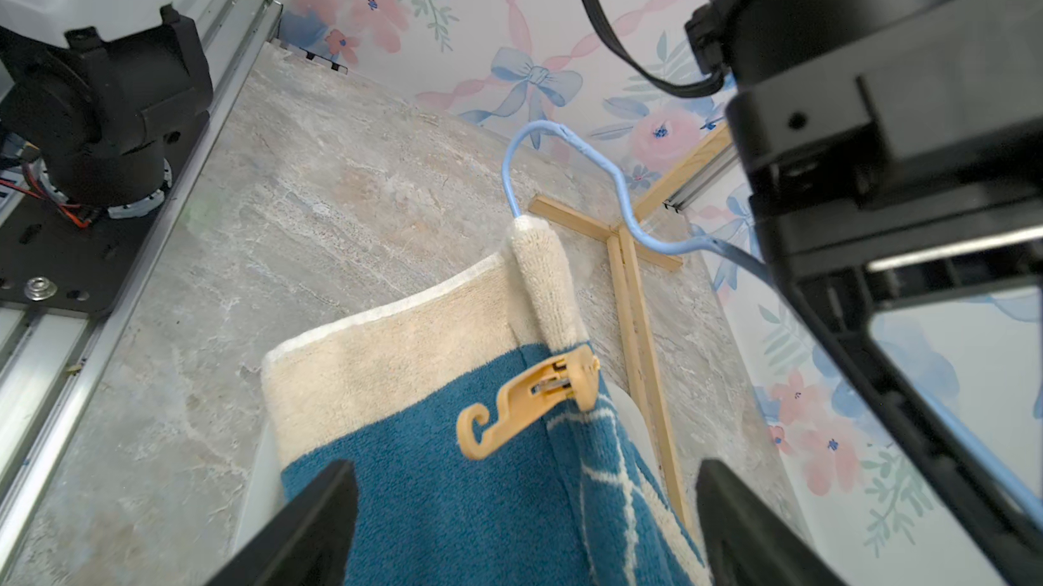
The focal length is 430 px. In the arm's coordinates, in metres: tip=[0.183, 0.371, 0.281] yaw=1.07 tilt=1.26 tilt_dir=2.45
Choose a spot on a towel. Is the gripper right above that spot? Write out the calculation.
Towel: pixel (451, 515)
Spot straight below the gripper: (385, 555)
Error right in the picture ≈ 0.022 m
Error up in the picture ≈ 0.014 m
Picture right, in the arm's axes = (cos(yaw), sin(yaw)) = (cos(1.07), sin(1.07)) = (0.480, 0.877)
Picture up, in the arm's axes = (-sin(yaw), cos(yaw)) = (-0.877, 0.480)
Move = error right × picture right + error up × picture up = 0.022 × (0.480, 0.877) + 0.014 × (-0.877, 0.480) = (-0.002, 0.026) m
New position = tip + move = (0.183, 0.371) + (-0.002, 0.026) = (0.181, 0.397) m
Length of the move = √((-0.002)² + 0.026²) = 0.026 m
Lined up (within 0.02 m)? 0.026 ≥ 0.02, so no
